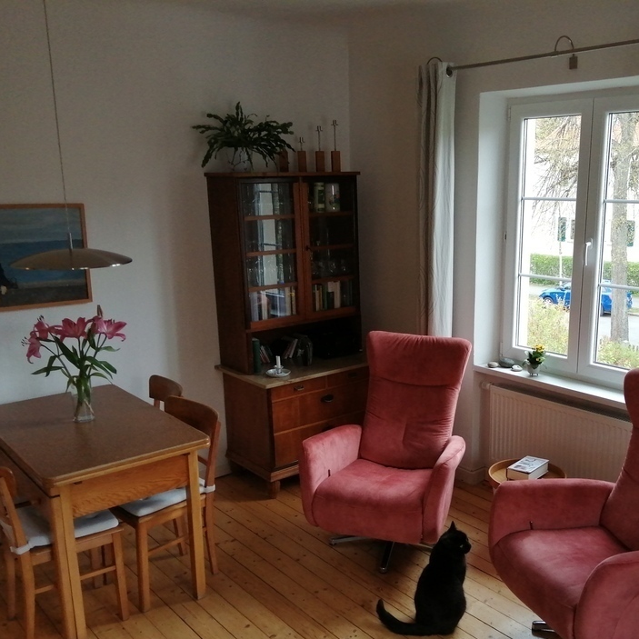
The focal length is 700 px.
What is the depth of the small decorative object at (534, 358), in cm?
416.1
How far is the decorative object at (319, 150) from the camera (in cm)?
454.5
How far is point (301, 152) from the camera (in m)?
4.234
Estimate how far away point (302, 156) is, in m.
4.433
